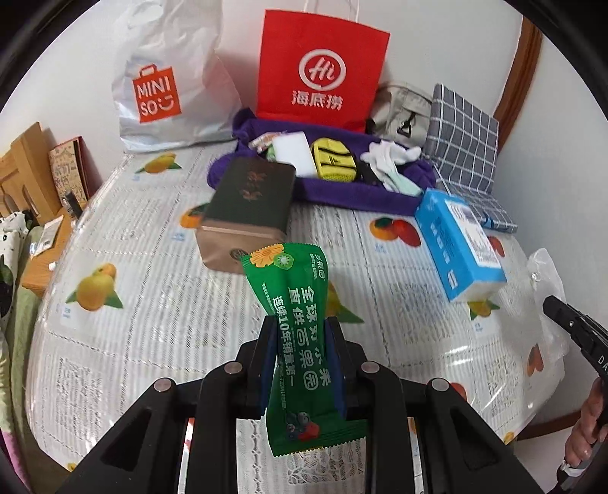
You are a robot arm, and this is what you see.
Does the white sponge located at column 291, row 146 appear closer to the camera than the yellow pouch located at column 333, row 160 in this picture? True or false? True
Tell me how far into the scene the beige bag located at column 403, row 110 sits, measured from the camera. 15.4 in
What's the z-distance of the grey checked cushion located at column 464, row 137 from the camera? 14.3 in
